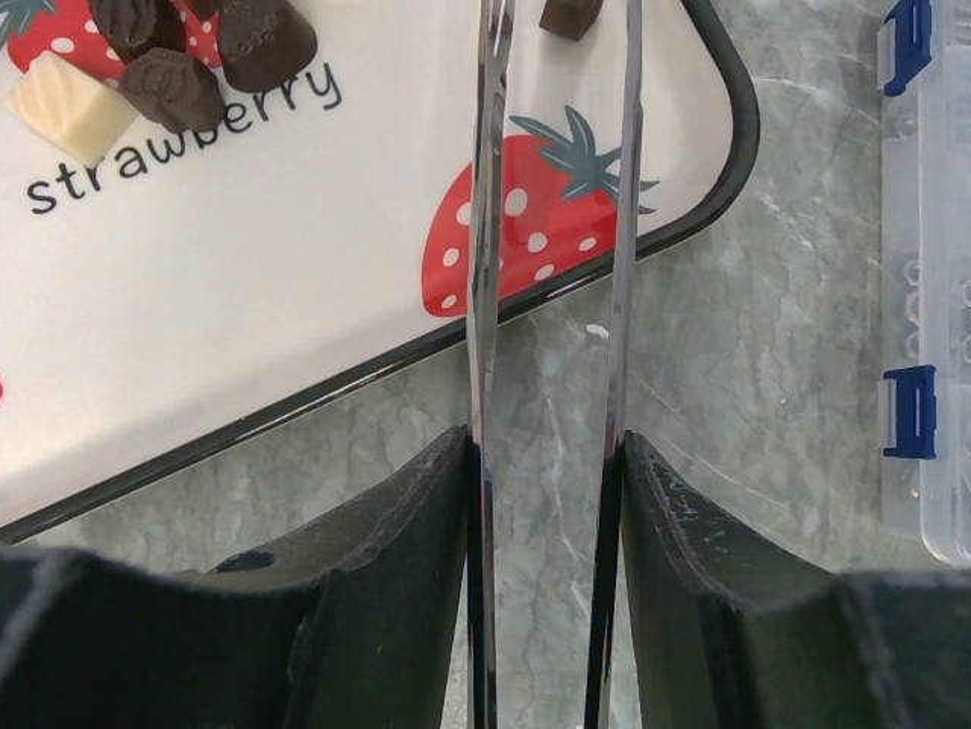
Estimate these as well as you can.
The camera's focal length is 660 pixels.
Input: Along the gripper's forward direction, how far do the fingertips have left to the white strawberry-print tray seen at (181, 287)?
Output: 7.3cm along the approach axis.
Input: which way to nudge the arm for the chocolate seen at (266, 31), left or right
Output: Left, that's it.
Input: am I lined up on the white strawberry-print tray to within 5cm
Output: no
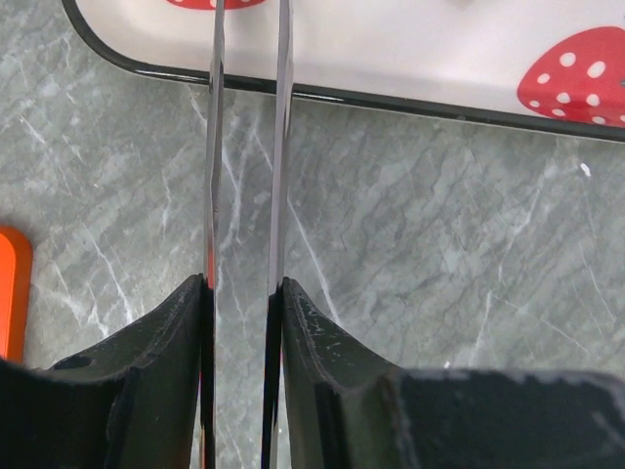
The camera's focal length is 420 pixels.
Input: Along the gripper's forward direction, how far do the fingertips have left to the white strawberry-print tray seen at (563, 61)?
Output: 12.8cm along the approach axis.
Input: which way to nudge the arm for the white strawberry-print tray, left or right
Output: Right, that's it.
